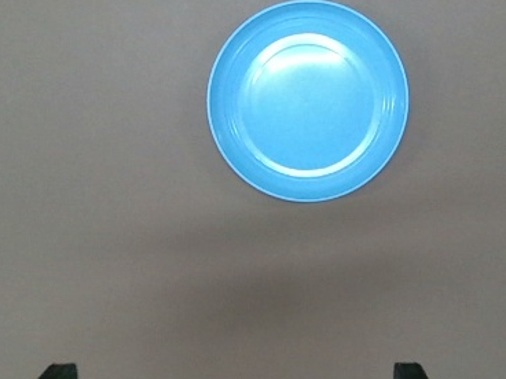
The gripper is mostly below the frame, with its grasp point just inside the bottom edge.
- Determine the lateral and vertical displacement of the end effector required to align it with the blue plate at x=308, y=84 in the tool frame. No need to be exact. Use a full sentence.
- Aiming the tool tip at the blue plate without moving forward requires 48 millimetres to the right and 119 millimetres up.
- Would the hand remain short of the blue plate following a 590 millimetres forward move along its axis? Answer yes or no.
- No
